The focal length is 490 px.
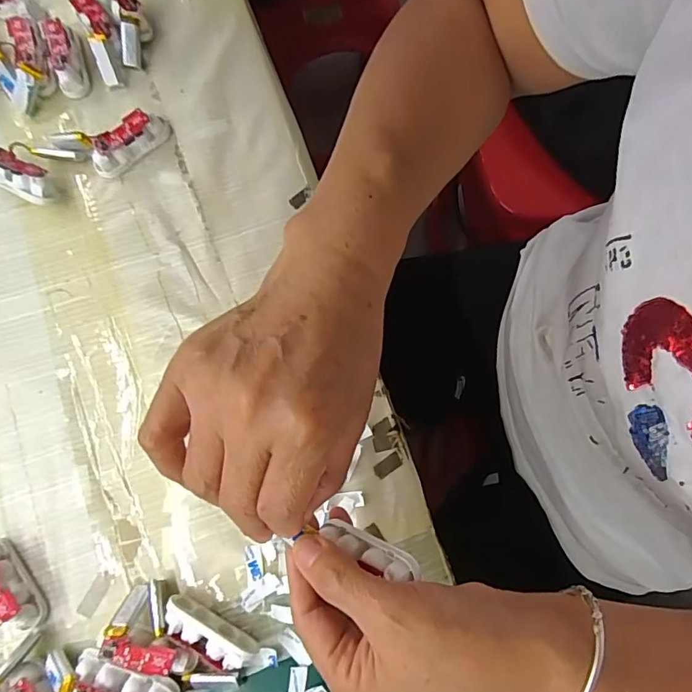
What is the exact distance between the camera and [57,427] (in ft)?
1.202

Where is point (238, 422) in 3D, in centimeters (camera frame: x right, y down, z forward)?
(-4.0, 3.1, 19.8)

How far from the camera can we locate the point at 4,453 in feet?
1.207

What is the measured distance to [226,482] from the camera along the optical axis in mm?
211

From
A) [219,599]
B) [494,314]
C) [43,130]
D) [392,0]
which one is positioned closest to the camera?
[219,599]

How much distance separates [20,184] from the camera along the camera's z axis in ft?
1.334

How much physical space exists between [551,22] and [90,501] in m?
0.395

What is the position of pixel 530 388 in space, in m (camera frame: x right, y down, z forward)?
(0.157, 0.037, 0.396)

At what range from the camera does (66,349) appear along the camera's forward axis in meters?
0.385

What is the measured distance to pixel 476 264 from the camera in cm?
71.6

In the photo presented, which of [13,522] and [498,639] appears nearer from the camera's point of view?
[498,639]

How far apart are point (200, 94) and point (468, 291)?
433mm

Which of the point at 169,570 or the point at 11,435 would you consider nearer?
the point at 169,570

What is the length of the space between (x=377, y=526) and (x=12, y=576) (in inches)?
9.21

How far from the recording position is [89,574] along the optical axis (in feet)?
1.101

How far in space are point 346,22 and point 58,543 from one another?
873 mm

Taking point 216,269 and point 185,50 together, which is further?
point 185,50

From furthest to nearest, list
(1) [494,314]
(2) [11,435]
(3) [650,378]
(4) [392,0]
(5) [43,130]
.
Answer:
(4) [392,0]
(1) [494,314]
(5) [43,130]
(2) [11,435]
(3) [650,378]

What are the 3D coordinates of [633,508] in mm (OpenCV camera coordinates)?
(223, 126, 342)

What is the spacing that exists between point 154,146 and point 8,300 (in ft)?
0.510

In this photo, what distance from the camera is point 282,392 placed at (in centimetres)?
19.3

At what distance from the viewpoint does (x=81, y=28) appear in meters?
0.466

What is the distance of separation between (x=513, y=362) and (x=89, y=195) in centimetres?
36.1
